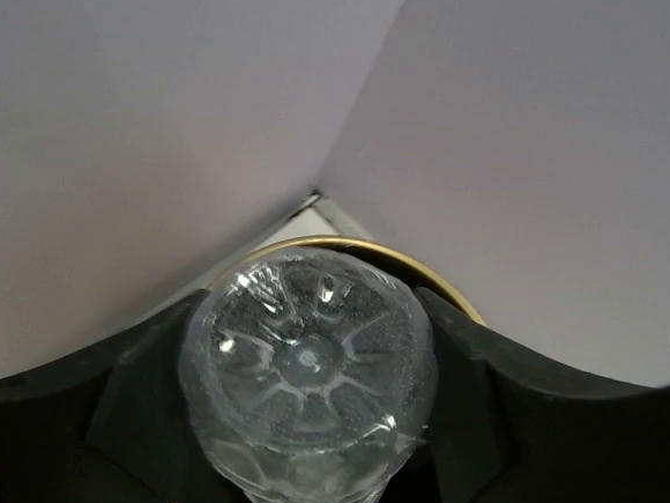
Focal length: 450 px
Question: what depth is the held bottle at (304, 369) at
Give it in inches. Digits only. Not visible? Then just say null.
Answer: 4.9

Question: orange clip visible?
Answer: No

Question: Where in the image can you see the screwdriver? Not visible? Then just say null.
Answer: null

Question: Who is nearer to the camera, the surface at (274, 232) or the surface at (649, 256)?
Answer: surface at (649, 256)

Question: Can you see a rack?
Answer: No

